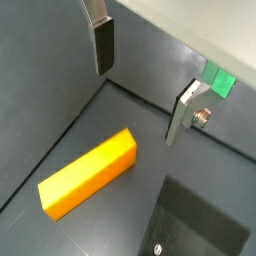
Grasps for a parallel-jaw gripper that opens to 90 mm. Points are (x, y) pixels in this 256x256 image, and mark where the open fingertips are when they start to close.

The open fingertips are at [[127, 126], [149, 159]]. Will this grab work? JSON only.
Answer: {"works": false, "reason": "slips"}

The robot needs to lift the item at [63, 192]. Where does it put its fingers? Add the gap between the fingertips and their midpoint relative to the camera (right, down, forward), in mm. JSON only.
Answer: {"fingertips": [[83, 152], [106, 201]], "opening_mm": 81, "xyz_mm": [-52, 58, 262]}

